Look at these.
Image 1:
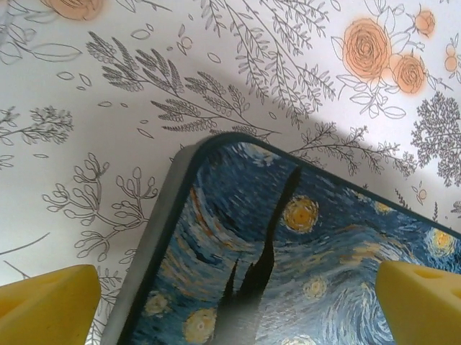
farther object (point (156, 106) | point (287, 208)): point (156, 106)
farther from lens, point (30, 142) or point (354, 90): point (354, 90)
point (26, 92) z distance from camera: 5.1 inches
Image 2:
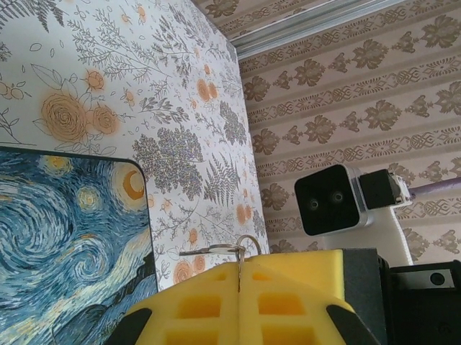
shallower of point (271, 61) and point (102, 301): point (102, 301)
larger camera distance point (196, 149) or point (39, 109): point (196, 149)
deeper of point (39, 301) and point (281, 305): point (39, 301)
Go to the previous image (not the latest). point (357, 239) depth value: 4.1 inches
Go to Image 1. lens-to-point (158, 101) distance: 5.8 inches
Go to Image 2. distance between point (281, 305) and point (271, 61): 28.4 inches
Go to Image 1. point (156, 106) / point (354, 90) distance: 5.1 inches
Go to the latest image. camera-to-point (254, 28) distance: 27.1 inches
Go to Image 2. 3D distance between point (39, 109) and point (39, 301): 6.1 inches
